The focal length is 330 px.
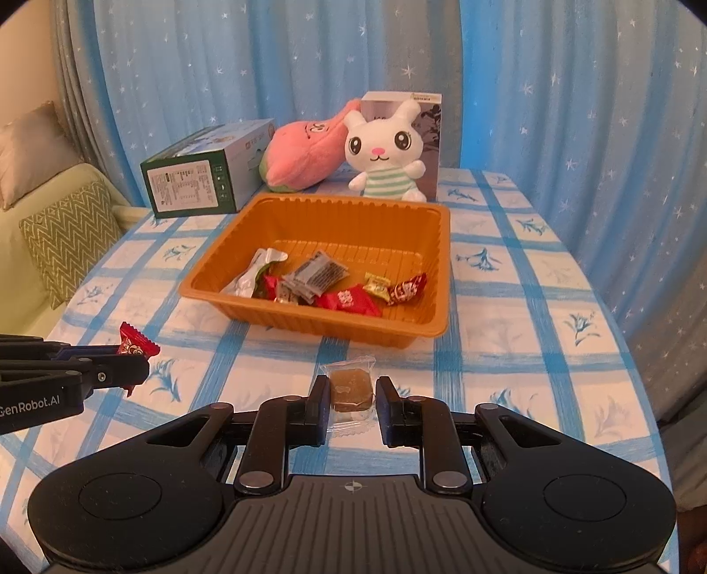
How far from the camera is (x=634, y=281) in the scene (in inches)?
27.61

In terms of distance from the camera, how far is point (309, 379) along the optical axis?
31.6cm

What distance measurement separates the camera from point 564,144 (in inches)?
22.47

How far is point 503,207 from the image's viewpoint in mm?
553

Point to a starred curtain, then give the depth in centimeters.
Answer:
[595,131], 50.8 centimeters

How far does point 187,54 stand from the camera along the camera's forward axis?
0.70 metres

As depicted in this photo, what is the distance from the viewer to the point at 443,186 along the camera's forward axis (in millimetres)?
620

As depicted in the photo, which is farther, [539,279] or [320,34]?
[320,34]

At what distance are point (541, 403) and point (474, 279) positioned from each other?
185 mm

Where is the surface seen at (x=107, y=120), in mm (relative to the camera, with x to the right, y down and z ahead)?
(-1037, -781, 936)

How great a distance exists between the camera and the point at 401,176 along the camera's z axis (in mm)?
475

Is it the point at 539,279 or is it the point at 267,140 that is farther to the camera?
the point at 267,140

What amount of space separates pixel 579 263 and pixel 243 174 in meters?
0.82

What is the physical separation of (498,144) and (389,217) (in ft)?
1.53

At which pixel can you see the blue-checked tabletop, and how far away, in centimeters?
[521,326], 34.6 centimeters

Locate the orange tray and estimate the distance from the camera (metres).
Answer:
(442, 265), 0.327 metres

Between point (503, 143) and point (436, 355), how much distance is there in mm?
609

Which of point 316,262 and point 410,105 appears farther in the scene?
point 410,105

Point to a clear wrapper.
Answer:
[351, 387]

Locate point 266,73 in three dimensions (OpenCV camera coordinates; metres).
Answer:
(-0.238, -0.640, 0.725)

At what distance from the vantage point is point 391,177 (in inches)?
18.70
